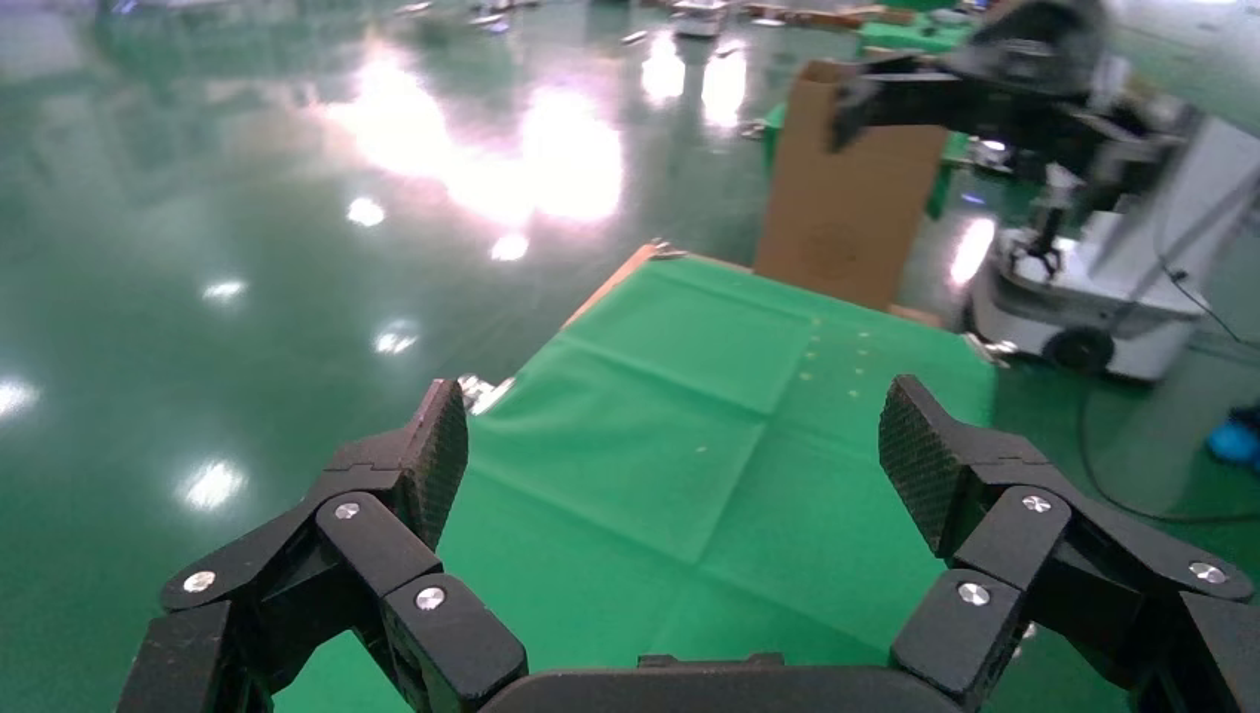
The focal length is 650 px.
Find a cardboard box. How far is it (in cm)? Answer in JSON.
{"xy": [850, 193], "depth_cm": 169.9}
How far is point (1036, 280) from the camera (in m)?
1.96
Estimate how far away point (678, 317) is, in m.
1.02
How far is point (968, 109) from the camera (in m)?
0.34
